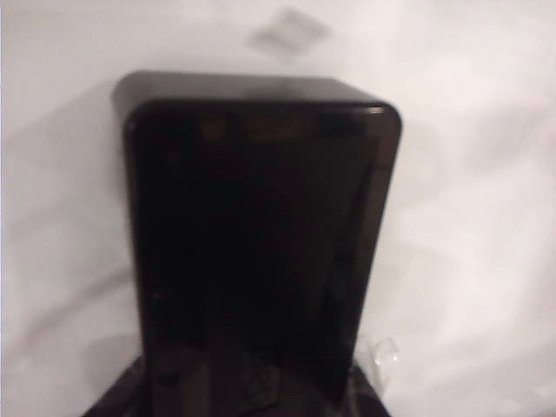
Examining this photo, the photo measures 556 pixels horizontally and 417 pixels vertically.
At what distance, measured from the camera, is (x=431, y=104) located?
0.373ft

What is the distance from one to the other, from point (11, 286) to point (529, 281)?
21.1cm

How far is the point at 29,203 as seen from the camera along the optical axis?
8.8 centimetres

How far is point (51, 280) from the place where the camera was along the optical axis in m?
0.099

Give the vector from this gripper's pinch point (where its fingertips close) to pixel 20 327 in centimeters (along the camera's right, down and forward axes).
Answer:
(-5.9, -0.7, 0.7)

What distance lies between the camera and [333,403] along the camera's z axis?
8.6cm

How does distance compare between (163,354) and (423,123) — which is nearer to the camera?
(163,354)

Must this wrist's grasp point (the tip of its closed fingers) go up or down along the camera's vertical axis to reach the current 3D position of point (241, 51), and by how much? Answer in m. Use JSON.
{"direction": "up", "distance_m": 0.073}

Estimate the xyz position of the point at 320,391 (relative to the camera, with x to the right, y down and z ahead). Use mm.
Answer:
(8, 43, 94)

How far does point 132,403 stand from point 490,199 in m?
0.135

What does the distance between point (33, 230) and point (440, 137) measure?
0.113m

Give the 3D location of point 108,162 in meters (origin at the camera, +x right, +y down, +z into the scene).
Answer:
(-0.040, -0.011, 0.090)

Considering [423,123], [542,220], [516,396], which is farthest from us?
[516,396]

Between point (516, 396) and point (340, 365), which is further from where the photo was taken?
point (516, 396)

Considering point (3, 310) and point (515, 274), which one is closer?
point (3, 310)

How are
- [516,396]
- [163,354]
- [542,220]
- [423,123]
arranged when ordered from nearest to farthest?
[163,354], [423,123], [542,220], [516,396]

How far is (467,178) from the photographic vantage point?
0.450 feet

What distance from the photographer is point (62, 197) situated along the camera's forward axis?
0.090m

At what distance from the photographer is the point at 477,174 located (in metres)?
0.138

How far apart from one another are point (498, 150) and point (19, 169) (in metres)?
0.139

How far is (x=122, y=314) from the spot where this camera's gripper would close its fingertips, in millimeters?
42

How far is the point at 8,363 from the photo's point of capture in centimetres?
10.7

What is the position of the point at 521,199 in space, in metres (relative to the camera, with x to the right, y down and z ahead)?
(0.093, -0.004, 0.156)

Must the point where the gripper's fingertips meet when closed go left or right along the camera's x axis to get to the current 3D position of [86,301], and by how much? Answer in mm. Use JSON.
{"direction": "left", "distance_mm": 44}

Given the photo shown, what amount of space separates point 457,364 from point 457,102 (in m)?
0.158

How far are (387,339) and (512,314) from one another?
3.19 inches

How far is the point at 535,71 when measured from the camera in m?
0.122
